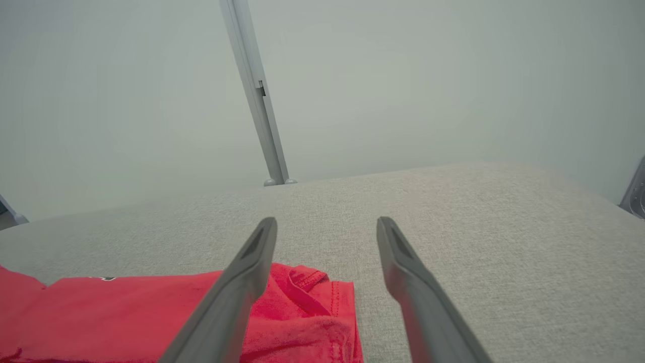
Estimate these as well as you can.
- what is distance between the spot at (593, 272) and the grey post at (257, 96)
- 66.9 centimetres
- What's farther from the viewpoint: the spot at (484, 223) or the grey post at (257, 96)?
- The grey post at (257, 96)
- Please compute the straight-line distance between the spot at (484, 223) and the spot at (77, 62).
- 93.5 centimetres
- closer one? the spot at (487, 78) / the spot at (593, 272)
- The spot at (593, 272)
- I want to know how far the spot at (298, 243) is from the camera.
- 26.1 centimetres
